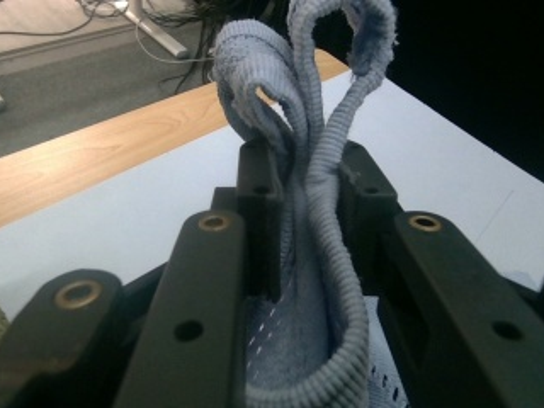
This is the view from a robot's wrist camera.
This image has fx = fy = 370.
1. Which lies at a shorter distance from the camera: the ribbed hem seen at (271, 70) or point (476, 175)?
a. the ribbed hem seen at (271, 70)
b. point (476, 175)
a. the ribbed hem seen at (271, 70)
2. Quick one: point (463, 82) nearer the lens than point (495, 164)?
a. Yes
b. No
b. No
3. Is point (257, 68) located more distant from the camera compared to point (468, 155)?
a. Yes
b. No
b. No
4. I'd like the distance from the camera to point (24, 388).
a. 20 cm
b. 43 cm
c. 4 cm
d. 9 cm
c. 4 cm
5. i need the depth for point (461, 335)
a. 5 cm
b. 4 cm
a. 5 cm
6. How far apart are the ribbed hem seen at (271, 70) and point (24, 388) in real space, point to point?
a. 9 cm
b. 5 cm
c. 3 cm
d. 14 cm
a. 9 cm
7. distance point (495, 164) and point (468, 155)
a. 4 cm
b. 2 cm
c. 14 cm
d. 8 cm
a. 4 cm
